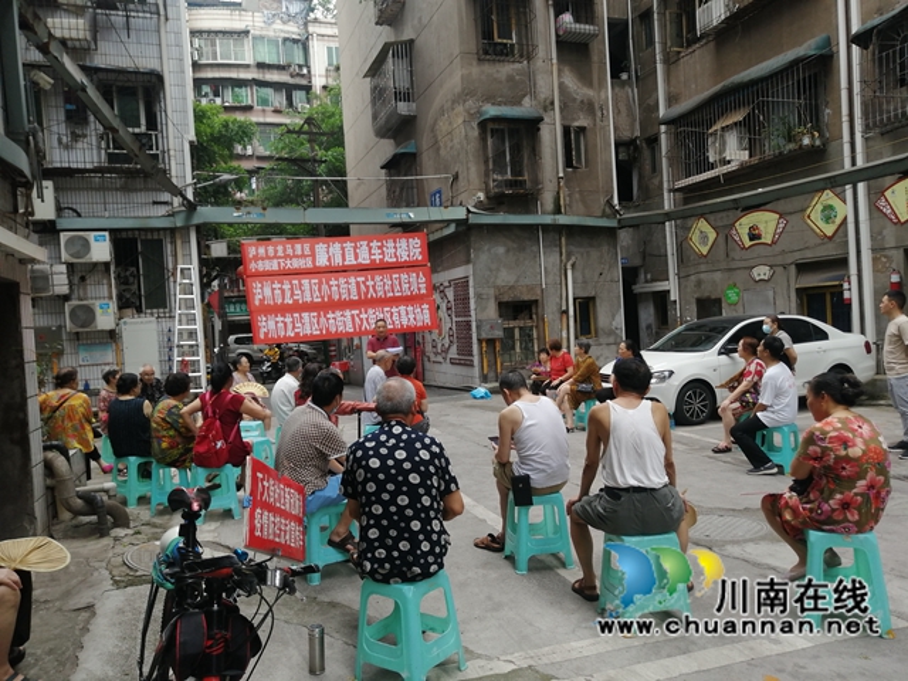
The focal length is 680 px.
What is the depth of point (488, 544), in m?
4.694
